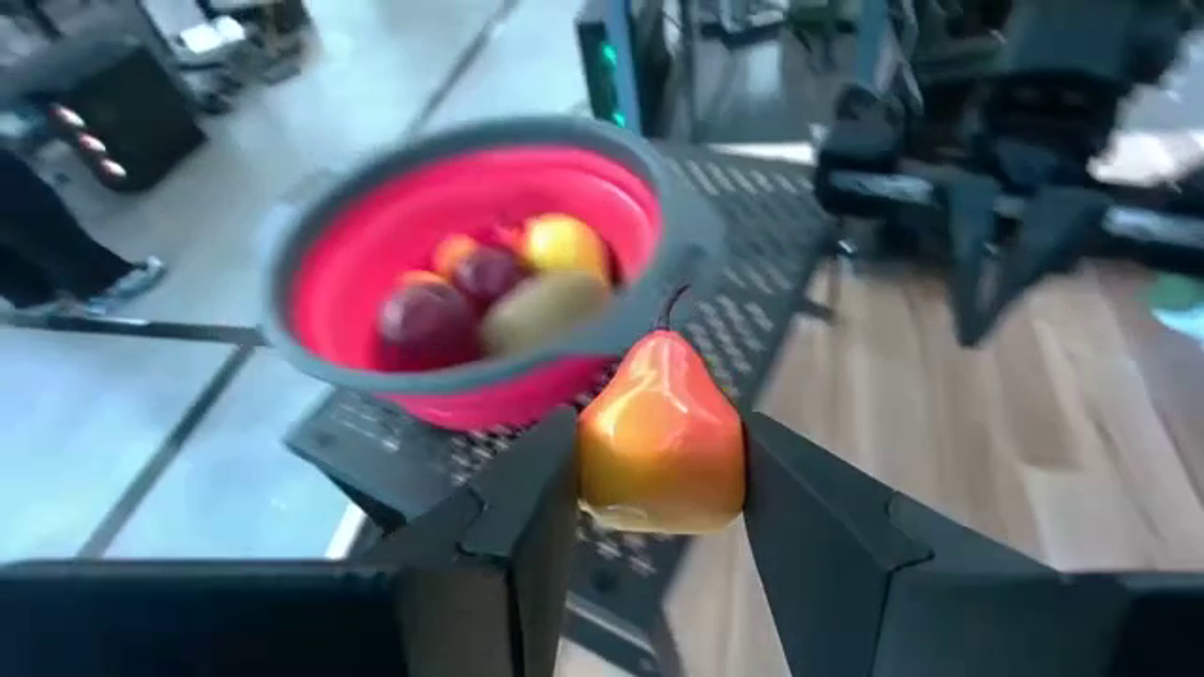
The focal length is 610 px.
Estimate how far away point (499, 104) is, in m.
2.624
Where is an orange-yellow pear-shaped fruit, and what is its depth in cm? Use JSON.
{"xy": [657, 442], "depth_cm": 9.4}
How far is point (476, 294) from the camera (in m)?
0.311
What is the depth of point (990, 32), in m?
0.392
